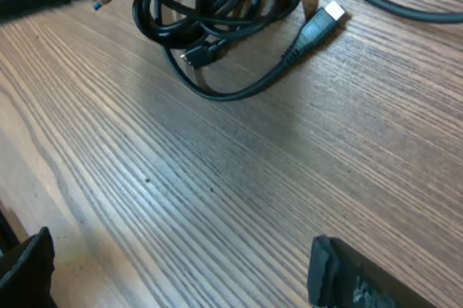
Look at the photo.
What two moves in the plane perpendicular to the gripper's axis would put the TCP in line with the small plug located at (320, 26)? No need to be exact.
=> 78 millimeters to the right and 16 millimeters up
How far must I push the gripper forward so the fingertips line up with the small plug located at (320, 26)? No need to be exact.
=> approximately 165 millimeters
